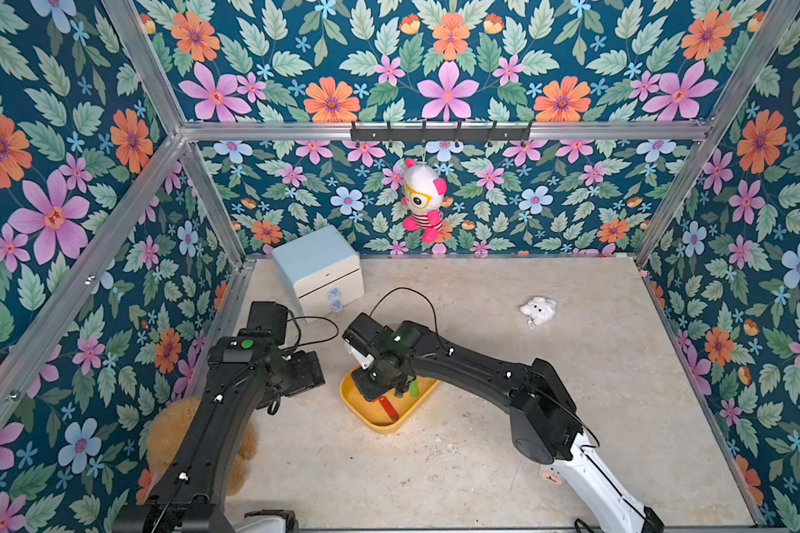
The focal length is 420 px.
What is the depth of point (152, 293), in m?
0.904
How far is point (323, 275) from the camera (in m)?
0.998
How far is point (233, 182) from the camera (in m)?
1.074
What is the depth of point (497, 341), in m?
1.055
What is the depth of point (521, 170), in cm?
105.7
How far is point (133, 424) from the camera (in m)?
0.839
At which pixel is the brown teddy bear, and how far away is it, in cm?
(170, 425), 70.1 cm
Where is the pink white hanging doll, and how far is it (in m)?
(424, 189), 0.981 m
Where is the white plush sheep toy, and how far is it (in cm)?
(539, 311), 106.3 cm
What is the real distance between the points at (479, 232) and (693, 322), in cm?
58.5
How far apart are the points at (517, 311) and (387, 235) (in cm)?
42.4
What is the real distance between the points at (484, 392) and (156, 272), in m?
0.759
